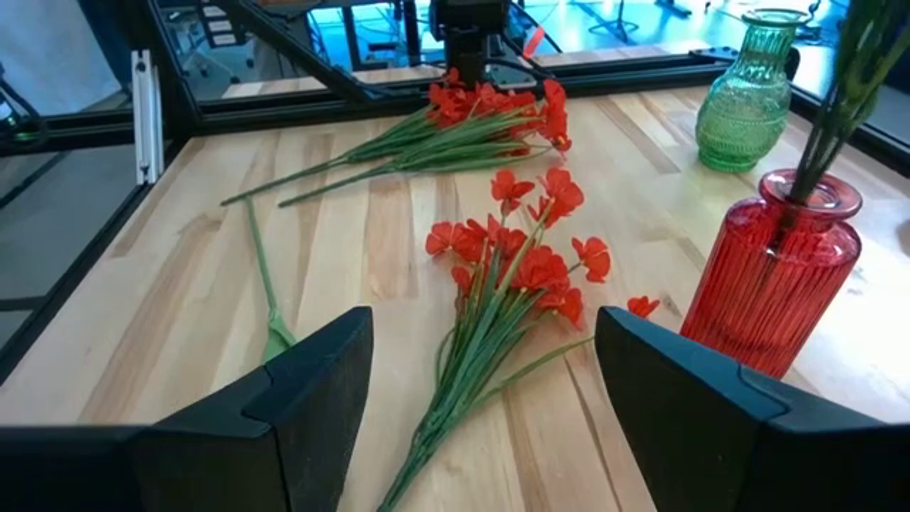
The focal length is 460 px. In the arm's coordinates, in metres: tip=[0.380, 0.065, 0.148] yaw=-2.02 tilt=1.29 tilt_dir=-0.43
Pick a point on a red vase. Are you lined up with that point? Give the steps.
Red vase: pixel (775, 270)
Going straight down, the gripper lands: below the picture
Offset right in the picture ≈ 0.121 m
Offset up in the picture ≈ 0.072 m
Picture right, in the arm's axes = (cos(yaw), sin(yaw)) = (cos(-2.02), sin(-2.02)) = (-0.434, -0.901)
Picture up, in the arm's axes = (-sin(yaw), cos(yaw)) = (0.901, -0.434)
Move = offset right × picture right + offset up × picture up = 0.121 × (-0.434, -0.901) + 0.072 × (0.901, -0.434) = (0.012, -0.140) m
Goal = tip + move = (0.380, 0.065) + (0.012, -0.140) = (0.392, -0.075) m
Length of the move = √(0.012² + (-0.140)²) = 0.141 m
Lined up (within 0.02 m)? 0.141 ≥ 0.02, so no
